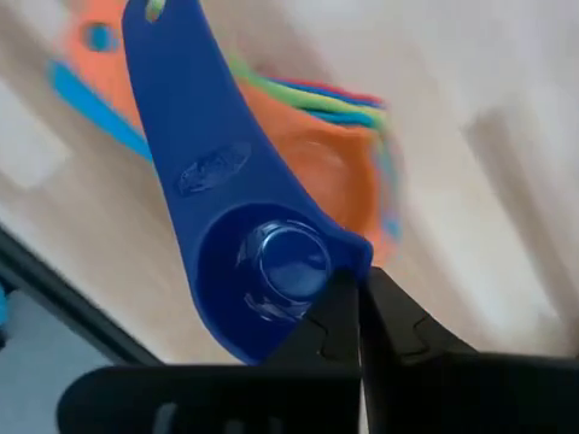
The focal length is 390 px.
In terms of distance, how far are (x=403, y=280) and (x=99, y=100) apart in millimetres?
196

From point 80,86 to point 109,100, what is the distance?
0.047 ft

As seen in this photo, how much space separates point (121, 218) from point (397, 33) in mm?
172

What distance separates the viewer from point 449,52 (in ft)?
0.674

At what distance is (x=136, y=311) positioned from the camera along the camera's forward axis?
0.231 m

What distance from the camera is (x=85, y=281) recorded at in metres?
0.221

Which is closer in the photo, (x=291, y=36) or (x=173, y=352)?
(x=291, y=36)

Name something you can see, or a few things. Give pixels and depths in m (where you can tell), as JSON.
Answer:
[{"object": "measuring cups", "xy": [319, 133], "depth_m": 0.193}, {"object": "dark blue cup", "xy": [222, 181]}]

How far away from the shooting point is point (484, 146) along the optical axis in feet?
0.741

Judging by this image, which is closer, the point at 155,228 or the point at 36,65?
the point at 36,65

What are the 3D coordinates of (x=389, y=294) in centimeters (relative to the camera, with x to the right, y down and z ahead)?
(2.2, 1.7, 8.6)

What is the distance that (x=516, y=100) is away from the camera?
21.9 centimetres

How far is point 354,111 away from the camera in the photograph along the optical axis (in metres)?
0.204

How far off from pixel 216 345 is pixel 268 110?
14.5 cm

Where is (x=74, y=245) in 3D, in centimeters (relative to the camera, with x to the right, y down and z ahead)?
(-11.3, 1.5, 21.4)

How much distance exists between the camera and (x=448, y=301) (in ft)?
0.851

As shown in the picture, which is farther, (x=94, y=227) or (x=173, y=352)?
(x=173, y=352)

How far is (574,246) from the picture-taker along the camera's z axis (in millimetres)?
259
